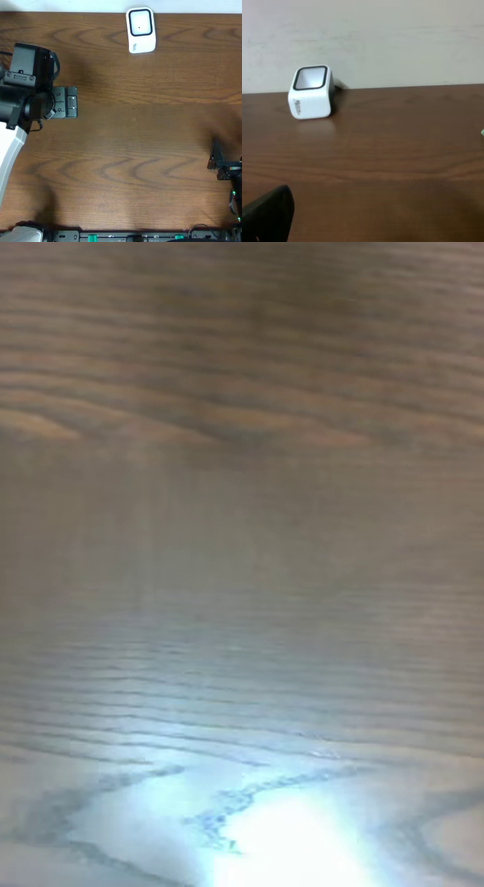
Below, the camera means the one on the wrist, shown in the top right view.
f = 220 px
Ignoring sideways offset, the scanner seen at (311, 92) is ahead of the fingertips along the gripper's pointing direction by 0.376 metres.
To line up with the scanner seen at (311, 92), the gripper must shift left.
